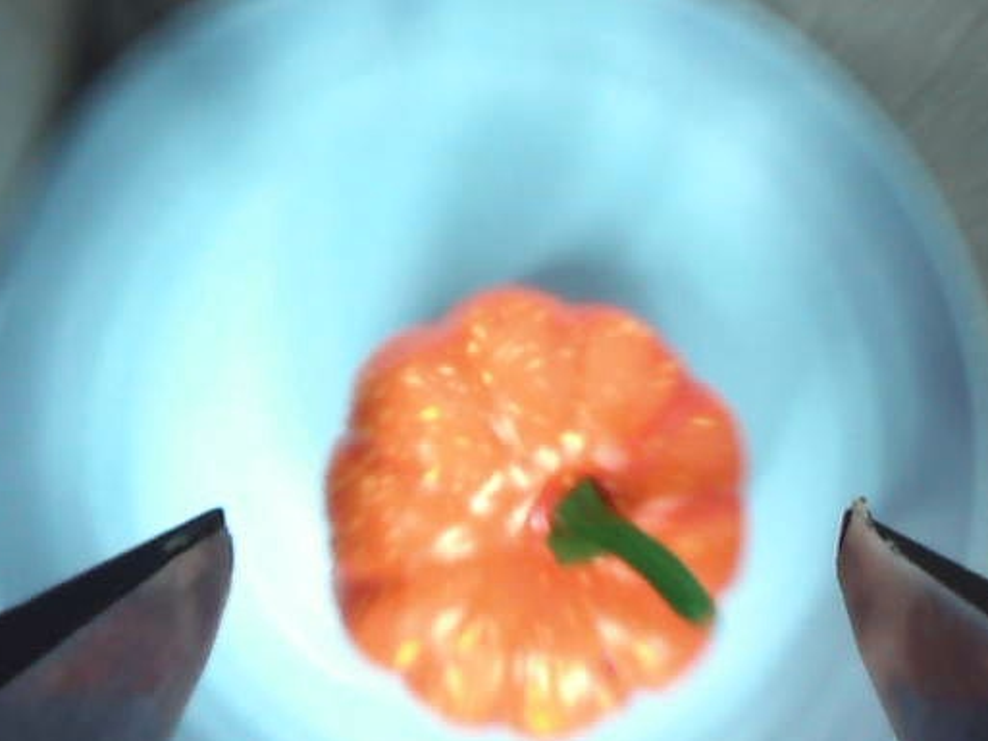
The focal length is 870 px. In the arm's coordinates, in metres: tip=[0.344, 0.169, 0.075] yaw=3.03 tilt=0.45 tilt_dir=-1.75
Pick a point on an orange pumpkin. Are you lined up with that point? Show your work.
Orange pumpkin: at (513, 622)
Spot straight below the gripper: (537, 530)
Offset right in the picture ≈ -0.003 m
Offset up in the picture ≈ -0.015 m
Picture right, in the arm's axes = (cos(yaw), sin(yaw)) = (cos(3.03), sin(3.03)) = (-0.994, 0.111)
Picture up, in the arm's axes = (-sin(yaw), cos(yaw)) = (-0.111, -0.994)
Move = offset right × picture right + offset up × picture up = -0.003 × (-0.994, 0.111) + (-0.015) × (-0.111, -0.994) = (0.005, 0.015) m
Target = tip + move = (0.344, 0.169) + (0.005, 0.015) = (0.349, 0.184) m
Distance to move = √(0.005² + 0.015²) = 0.016 m
Lined up (within 0.02 m)? 0.016 < 0.02, so yes
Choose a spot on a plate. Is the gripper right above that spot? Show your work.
Plate: at (401, 122)
Spot straight below the gripper: (537, 530)
Offset right in the picture ≈ -0.028 m
Offset up in the picture ≈ 0.082 m
Picture right, in the arm's axes = (cos(yaw), sin(yaw)) = (cos(3.03), sin(3.03)) = (-0.994, 0.111)
Picture up, in the arm's axes = (-sin(yaw), cos(yaw)) = (-0.111, -0.994)
Move = offset right × picture right + offset up × picture up = -0.028 × (-0.994, 0.111) + 0.082 × (-0.111, -0.994) = (0.019, -0.085) m
Target = tip + move = (0.344, 0.169) + (0.019, -0.085) = (0.363, 0.084) m
Distance to move = √(0.019² + (-0.085)²) = 0.087 m
Lined up (within 0.02 m)? 0.087 ≥ 0.02, so no
